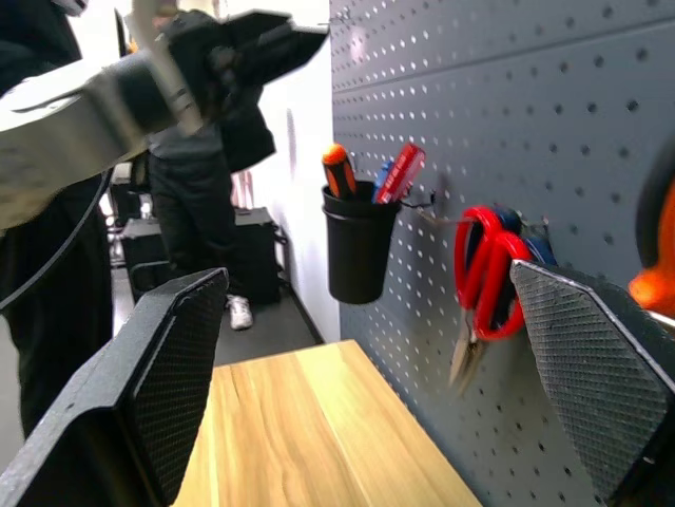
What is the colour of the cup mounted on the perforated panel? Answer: The cup is black.
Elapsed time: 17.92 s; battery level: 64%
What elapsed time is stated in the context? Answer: The stated elapsed time is 17.92 s.
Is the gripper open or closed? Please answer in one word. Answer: Open
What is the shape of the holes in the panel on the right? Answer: Small and round
The item at (335, 170) — how long is it? No need to be exact. Tell me briefly. Answer: At its longest, the item at (335, 170) measures roughly 5 cm.
